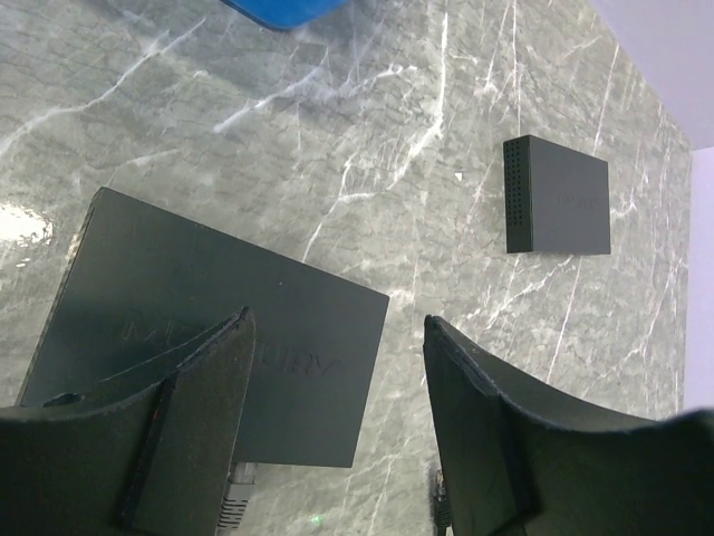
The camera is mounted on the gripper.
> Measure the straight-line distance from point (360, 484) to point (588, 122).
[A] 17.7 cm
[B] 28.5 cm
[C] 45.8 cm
C
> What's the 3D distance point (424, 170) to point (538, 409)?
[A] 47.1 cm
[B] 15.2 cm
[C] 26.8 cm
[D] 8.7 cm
C
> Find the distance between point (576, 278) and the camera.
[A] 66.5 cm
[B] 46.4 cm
B
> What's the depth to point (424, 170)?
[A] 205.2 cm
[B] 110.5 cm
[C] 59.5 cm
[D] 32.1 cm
D
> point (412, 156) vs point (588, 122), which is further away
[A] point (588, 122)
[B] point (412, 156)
A
